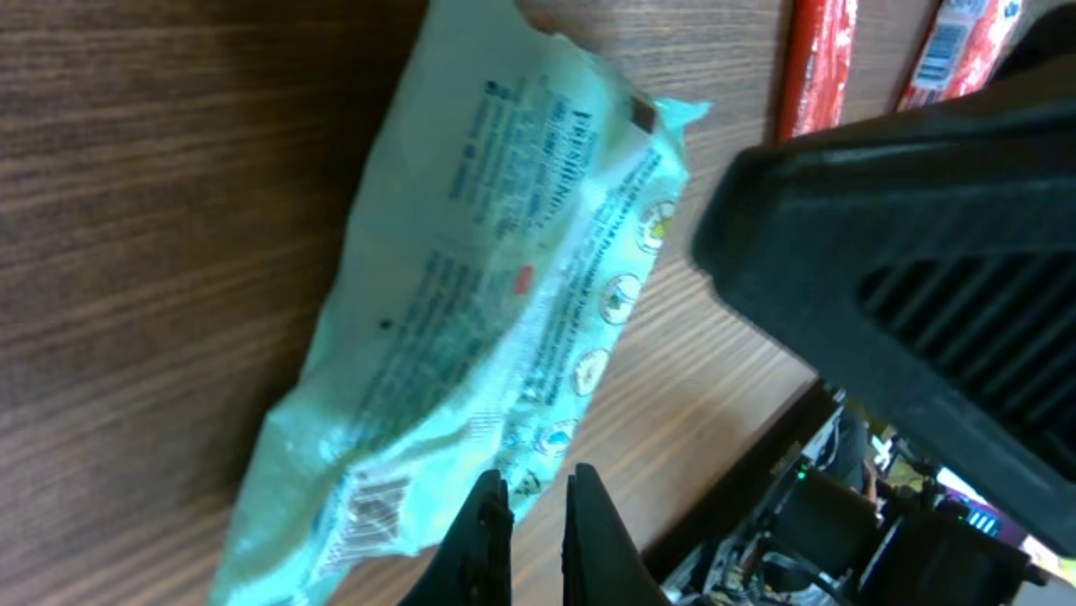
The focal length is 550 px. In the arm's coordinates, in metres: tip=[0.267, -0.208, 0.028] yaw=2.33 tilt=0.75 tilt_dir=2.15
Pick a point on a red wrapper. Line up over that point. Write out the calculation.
Red wrapper: at (804, 66)
Spot straight below the gripper: (473, 442)
Gap right in the image ≈ 0.156 m
Gap up in the image ≈ 0.049 m
Image right, in the arm's axes = (cos(yaw), sin(yaw)) = (cos(2.33), sin(2.33)) = (-0.688, 0.725)
Image up, in the arm's axes = (-sin(yaw), cos(yaw)) = (-0.725, -0.688)
Move = gap right × image right + gap up × image up = 0.156 × (-0.688, 0.725) + 0.049 × (-0.725, -0.688) = (-0.143, 0.079) m
Target = tip + move = (0.267, -0.208) + (-0.143, 0.079) = (0.124, -0.129) m
Distance to move = √((-0.143)² + 0.079²) = 0.163 m
Lined up before moving (within 0.02 m)? 0.163 ≥ 0.02, so no
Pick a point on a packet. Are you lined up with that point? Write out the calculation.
Packet: at (525, 177)
Spot straight below the gripper: (473, 442)
Gap right in the image ≈ 0.014 m
Gap up in the image ≈ 0.050 m
Image right, in the arm's axes = (cos(yaw), sin(yaw)) = (cos(2.33), sin(2.33)) = (-0.688, 0.725)
Image up, in the arm's axes = (-sin(yaw), cos(yaw)) = (-0.725, -0.688)
Move = gap right × image right + gap up × image up = 0.014 × (-0.688, 0.725) + 0.050 × (-0.725, -0.688) = (-0.046, -0.024) m
Target = tip + move = (0.267, -0.208) + (-0.046, -0.024) = (0.221, -0.232) m
Distance to move = √((-0.046)² + (-0.024)²) = 0.052 m
Lined up (within 0.02 m)? 0.052 ≥ 0.02, so no
